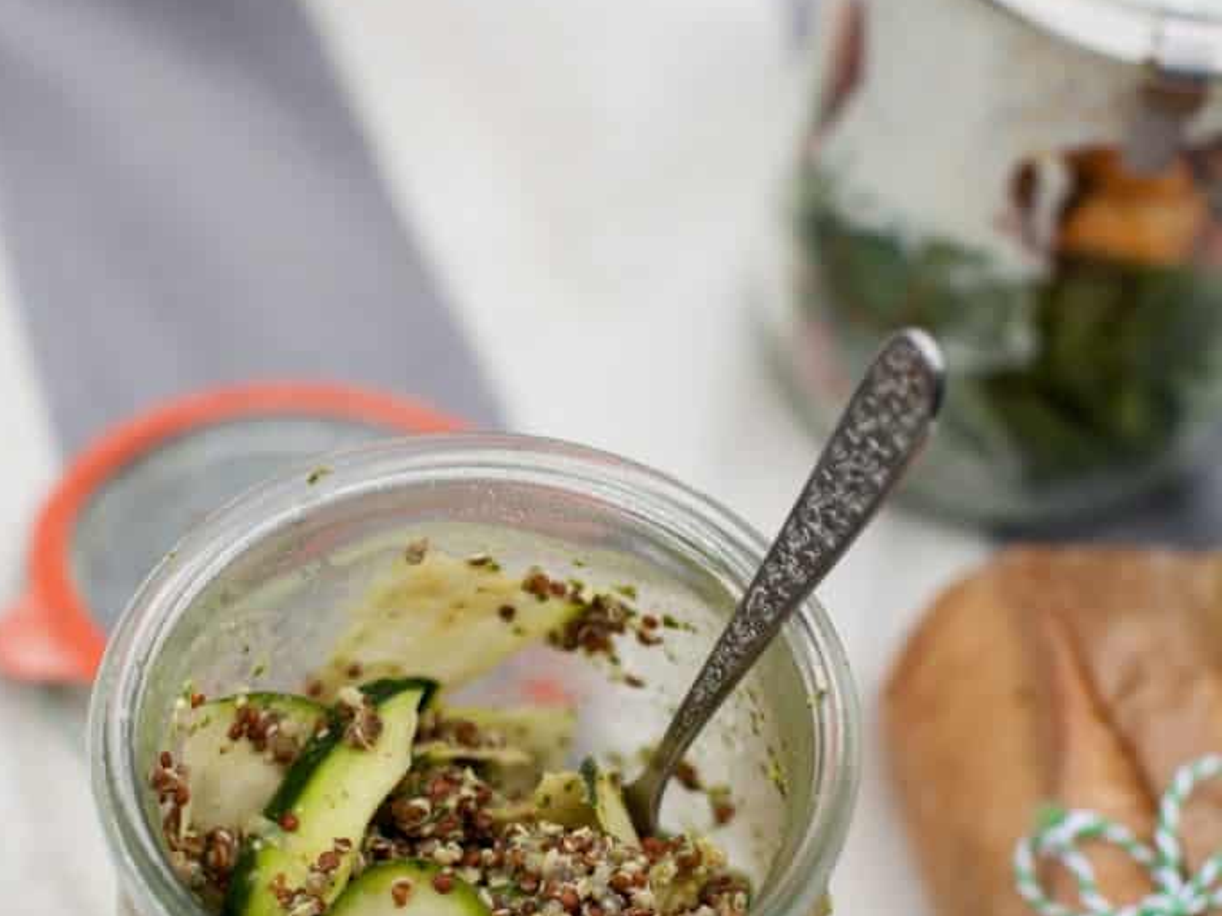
> How far into the scene is the sliced zucchini at x=319, y=820, counting from the camera? [cm] Just the number.
48.6
> What's the z-distance of the metal spoon from the camera? [cm] Just the number.
45.8
